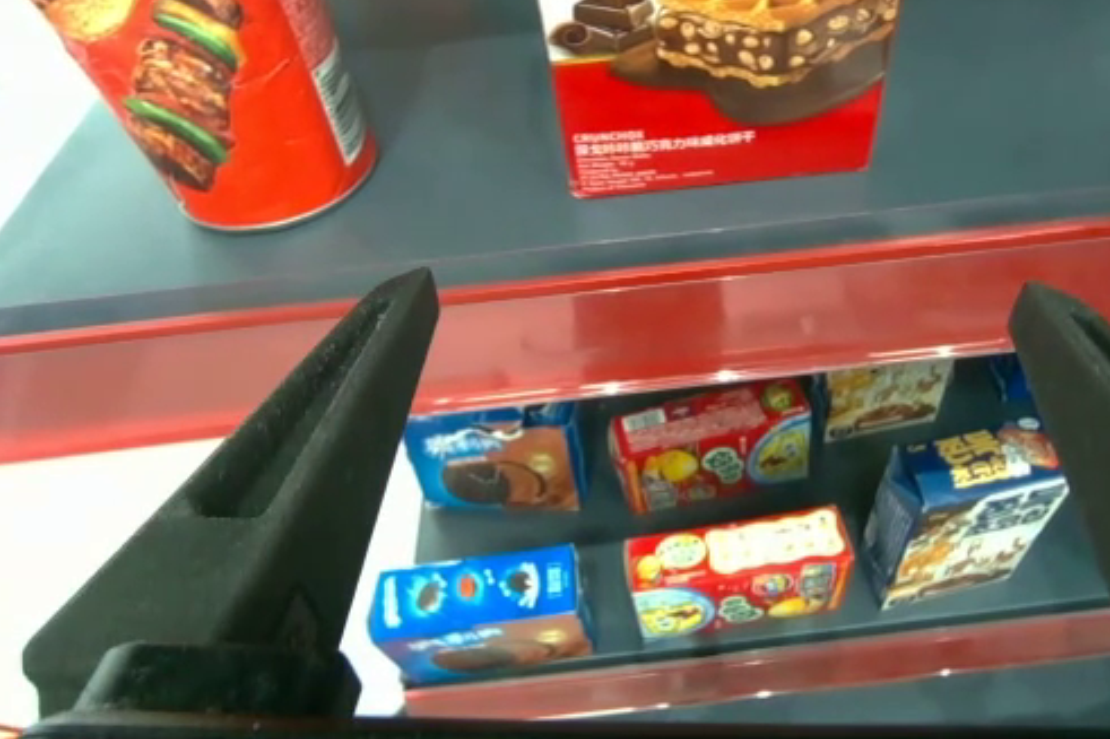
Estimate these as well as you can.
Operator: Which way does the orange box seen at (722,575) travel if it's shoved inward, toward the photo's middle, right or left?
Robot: left
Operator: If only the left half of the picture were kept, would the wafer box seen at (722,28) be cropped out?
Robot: yes
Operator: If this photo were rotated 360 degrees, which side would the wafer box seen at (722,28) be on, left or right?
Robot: right
